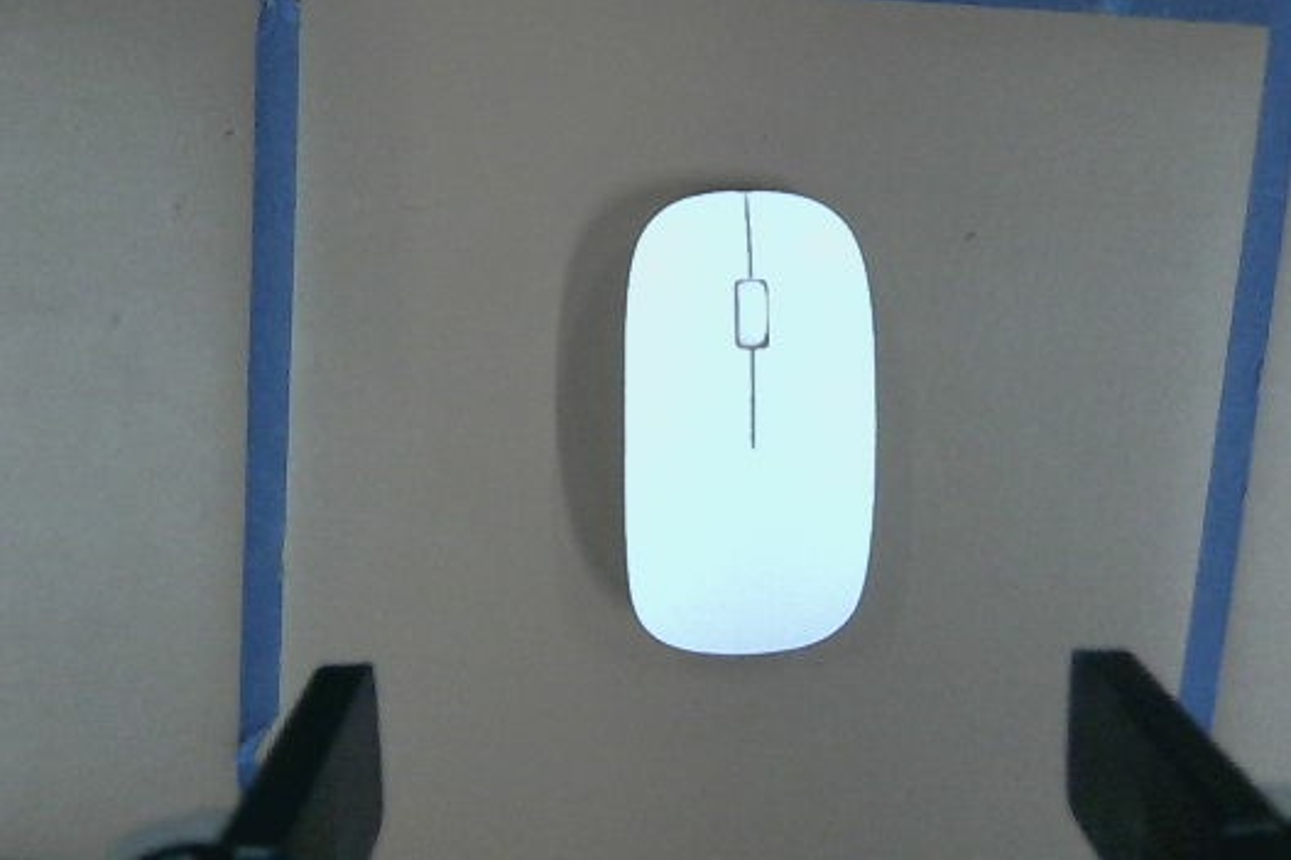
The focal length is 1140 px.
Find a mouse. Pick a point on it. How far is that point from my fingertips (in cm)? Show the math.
Where the fingertips would meet: at (716, 685), depth ≈ 16.0 cm
Mouse: at (750, 380), depth ≈ 24.7 cm
Ahead = object depth - fingertip depth = 24.7 - 16.0 = 8.7 cm
Right of the fingertips ≈ 1.4 cm
Down from the fingertips ≈ -3.5 cm
Straight-line distance = √(ahead² + right² + down²) = √(8.7² + 1.4² + (-3.5)²) = 9.5 cm
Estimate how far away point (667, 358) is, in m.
0.246
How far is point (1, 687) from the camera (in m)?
0.275
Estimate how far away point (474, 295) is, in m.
0.267
